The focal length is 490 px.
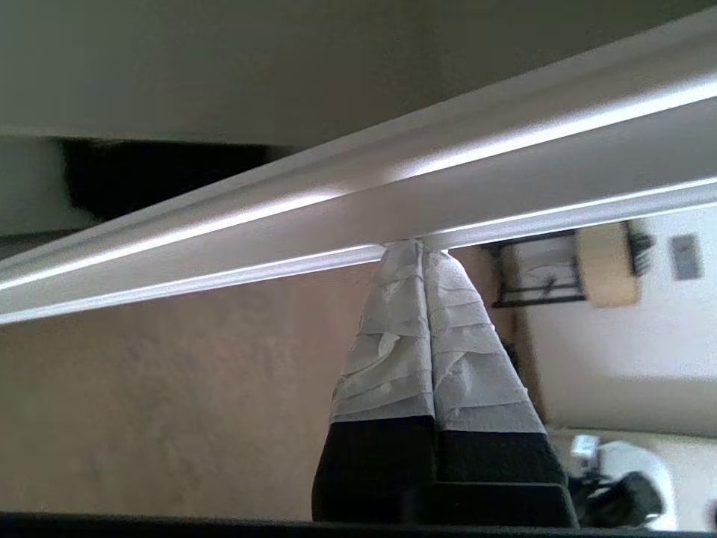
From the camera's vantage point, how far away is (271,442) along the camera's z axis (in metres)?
1.102

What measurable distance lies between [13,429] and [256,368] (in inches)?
18.63

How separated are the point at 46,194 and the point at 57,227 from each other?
0.050 m

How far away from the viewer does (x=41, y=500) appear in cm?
72.2

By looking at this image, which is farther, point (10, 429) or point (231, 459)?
point (231, 459)

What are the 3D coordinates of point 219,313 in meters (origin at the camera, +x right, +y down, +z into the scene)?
(-0.291, 0.094, 1.028)

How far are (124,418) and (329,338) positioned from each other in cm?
58.8

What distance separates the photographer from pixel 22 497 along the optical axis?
2.309ft

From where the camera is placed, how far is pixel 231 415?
1.019 m

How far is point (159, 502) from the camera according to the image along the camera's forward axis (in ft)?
2.848

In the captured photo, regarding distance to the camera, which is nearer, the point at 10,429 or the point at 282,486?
the point at 10,429

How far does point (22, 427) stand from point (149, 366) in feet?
0.695

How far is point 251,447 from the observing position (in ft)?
3.451

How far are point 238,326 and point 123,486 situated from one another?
37.3 centimetres

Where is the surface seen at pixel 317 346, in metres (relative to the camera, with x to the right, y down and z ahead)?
(-0.106, 0.202, 1.271)

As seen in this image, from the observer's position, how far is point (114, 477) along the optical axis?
31.89 inches

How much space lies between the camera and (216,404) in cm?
99.5

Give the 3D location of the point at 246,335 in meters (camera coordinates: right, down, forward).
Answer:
(-0.247, 0.148, 1.081)

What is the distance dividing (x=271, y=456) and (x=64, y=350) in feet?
1.670

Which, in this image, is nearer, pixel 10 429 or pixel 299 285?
pixel 10 429

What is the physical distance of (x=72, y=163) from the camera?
737 millimetres
